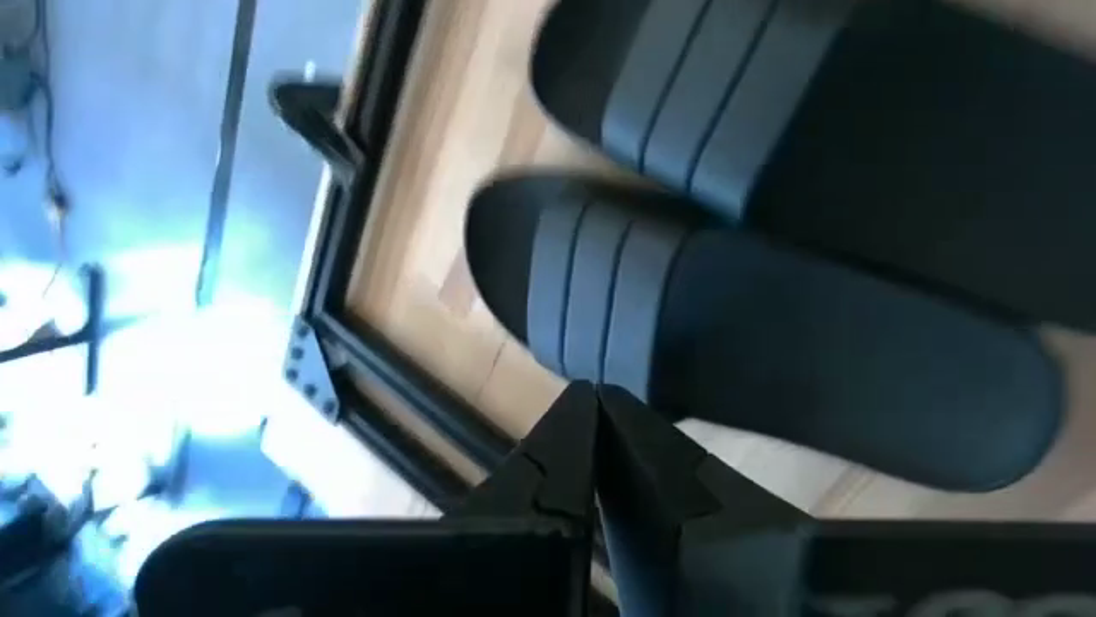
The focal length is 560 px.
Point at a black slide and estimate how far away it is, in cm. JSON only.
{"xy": [771, 343], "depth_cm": 22.0}
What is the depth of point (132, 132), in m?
2.037
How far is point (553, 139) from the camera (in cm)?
28.7
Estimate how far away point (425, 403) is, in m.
0.358
